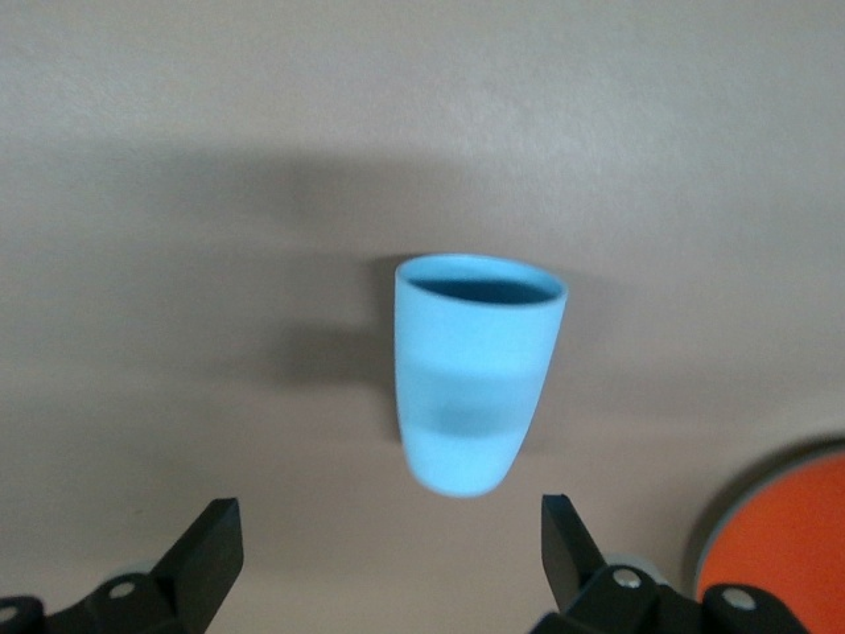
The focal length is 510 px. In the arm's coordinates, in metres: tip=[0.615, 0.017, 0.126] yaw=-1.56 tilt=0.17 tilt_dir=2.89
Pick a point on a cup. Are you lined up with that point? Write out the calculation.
Cup: at (479, 317)
Where the gripper would land: (407, 404)
Error right in the picture ≈ 0.032 m
Error up in the picture ≈ 0.047 m
Picture right, in the arm's axes = (cos(yaw), sin(yaw)) = (cos(-1.56), sin(-1.56)) = (0.011, -1.000)
Picture up, in the arm's axes = (-sin(yaw), cos(yaw)) = (1.000, 0.011)
Move = error right × picture right + error up × picture up = 0.032 × (0.011, -1.000) + 0.047 × (1.000, 0.011) = (0.047, -0.031) m
Target = tip + move = (0.615, 0.017) + (0.047, -0.031) = (0.662, -0.014) m
Distance to move = √(0.047² + (-0.031)²) = 0.056 m
Lined up (within 0.02 m)? 0.056 ≥ 0.02, so no
